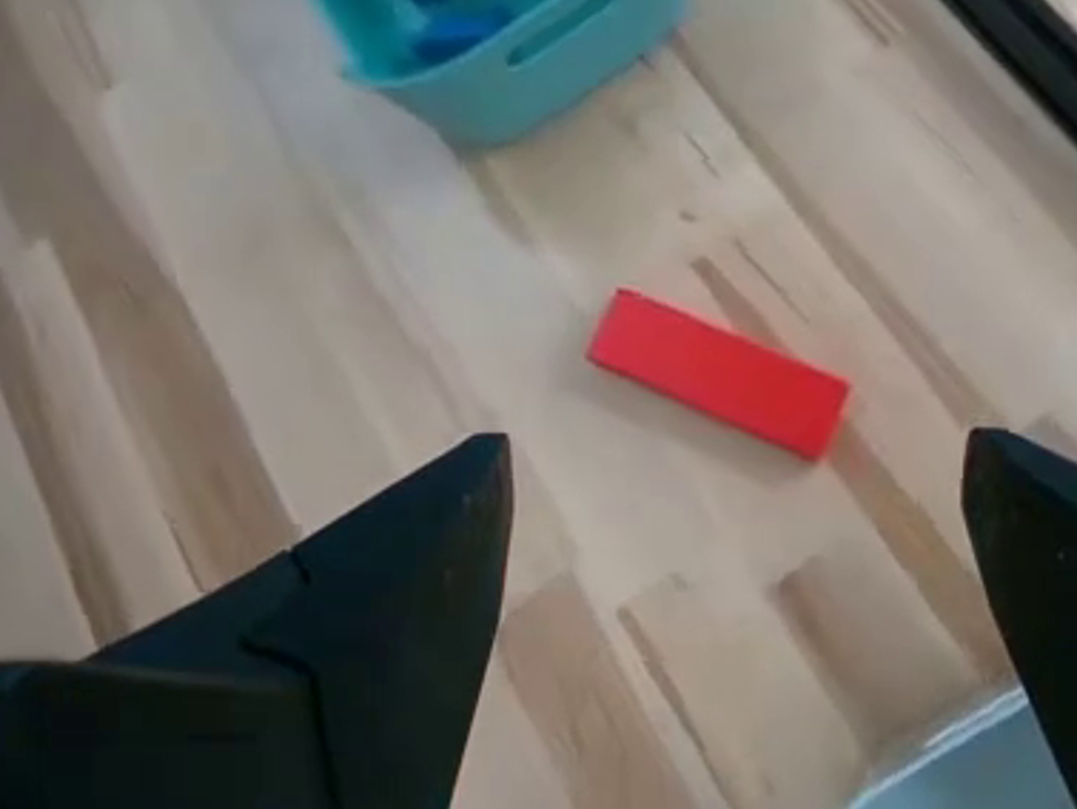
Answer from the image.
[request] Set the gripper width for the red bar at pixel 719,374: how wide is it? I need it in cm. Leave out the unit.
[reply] 3.2
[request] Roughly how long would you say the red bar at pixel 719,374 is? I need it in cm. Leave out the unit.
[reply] 9.3
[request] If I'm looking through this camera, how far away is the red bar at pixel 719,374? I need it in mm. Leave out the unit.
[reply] 323
